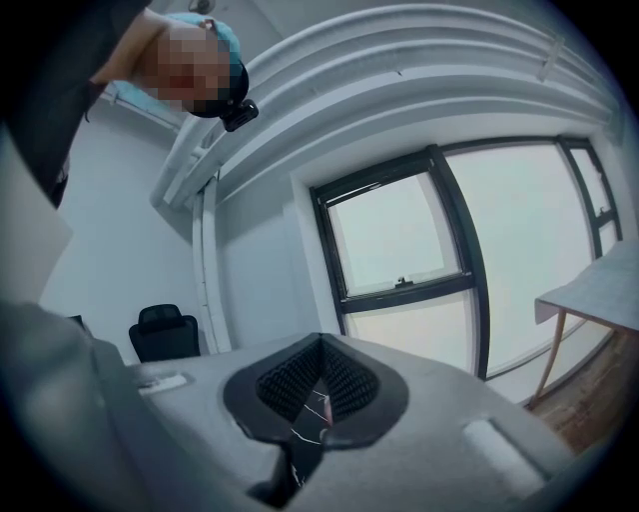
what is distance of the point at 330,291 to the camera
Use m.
0.977m
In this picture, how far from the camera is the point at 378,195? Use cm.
96.7cm
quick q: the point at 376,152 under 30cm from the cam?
nope
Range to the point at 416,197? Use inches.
34.3in
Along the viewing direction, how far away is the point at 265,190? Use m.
0.953m
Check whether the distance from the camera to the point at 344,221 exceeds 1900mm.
nope
